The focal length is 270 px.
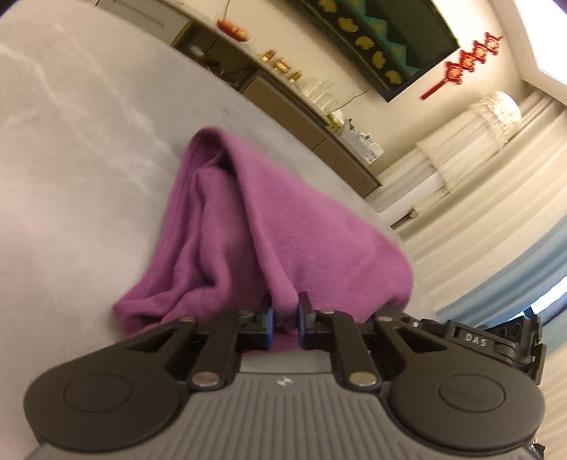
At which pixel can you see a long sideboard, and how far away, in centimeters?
(284, 96), 134.6 centimeters

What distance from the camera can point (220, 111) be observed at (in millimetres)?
359

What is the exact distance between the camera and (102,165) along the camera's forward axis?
0.154 m

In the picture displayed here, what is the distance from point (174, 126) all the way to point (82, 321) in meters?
0.225

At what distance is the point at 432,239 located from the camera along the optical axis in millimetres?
1829

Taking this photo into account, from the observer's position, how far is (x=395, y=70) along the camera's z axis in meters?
1.411

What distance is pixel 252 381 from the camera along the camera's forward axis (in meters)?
0.062

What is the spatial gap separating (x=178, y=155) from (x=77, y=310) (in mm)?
175

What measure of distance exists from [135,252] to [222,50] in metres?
1.653

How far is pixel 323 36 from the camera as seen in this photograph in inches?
52.04

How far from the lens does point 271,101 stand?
4.389 feet

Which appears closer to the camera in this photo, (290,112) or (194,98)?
(194,98)

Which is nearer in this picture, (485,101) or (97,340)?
(97,340)

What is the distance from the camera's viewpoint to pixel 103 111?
6.99 inches

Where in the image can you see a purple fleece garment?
(255, 226)

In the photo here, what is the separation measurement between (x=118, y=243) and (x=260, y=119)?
415mm

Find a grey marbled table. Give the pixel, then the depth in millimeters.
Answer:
[71, 142], 138 millimeters

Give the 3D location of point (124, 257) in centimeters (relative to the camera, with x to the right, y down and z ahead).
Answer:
(-9.5, 0.6, 13.7)

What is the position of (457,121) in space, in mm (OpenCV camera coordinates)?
(1284, -932, 1530)

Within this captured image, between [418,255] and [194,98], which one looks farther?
[418,255]
